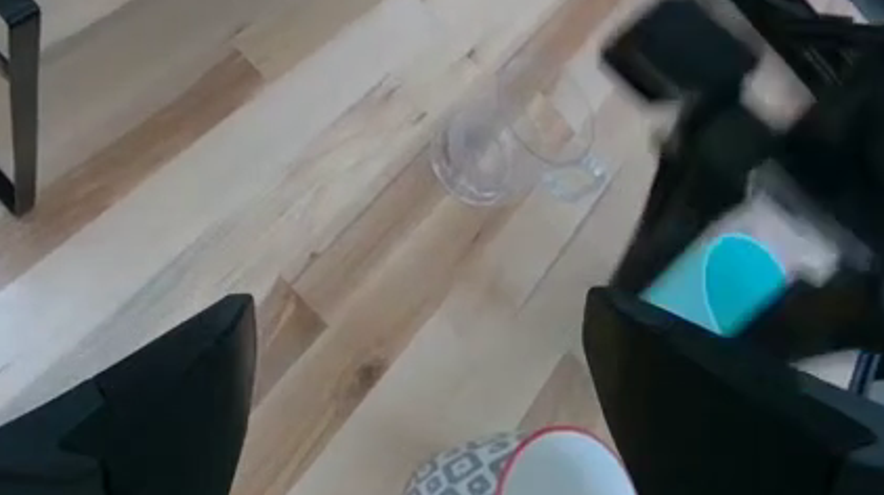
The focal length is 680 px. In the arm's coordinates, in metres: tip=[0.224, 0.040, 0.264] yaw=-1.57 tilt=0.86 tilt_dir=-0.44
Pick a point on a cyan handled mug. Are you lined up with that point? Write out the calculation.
Cyan handled mug: pixel (723, 280)
Spot straight below the gripper: (132, 437)
Error right in the picture ≈ 0.363 m
Error up in the picture ≈ 0.106 m
Picture right, in the arm's axes = (cos(yaw), sin(yaw)) = (cos(-1.57), sin(-1.57)) = (0.001, -1.000)
Picture up, in the arm's axes = (-sin(yaw), cos(yaw)) = (1.000, 0.001)
Move = error right × picture right + error up × picture up = 0.363 × (0.001, -1.000) + 0.106 × (1.000, 0.001) = (0.106, -0.363) m
New position = tip + move = (0.224, 0.040) + (0.106, -0.363) = (0.330, -0.323) m
Length of the move = √(0.106² + (-0.363)²) = 0.378 m
Lined up (within 0.02 m)? 0.378 ≥ 0.02, so no
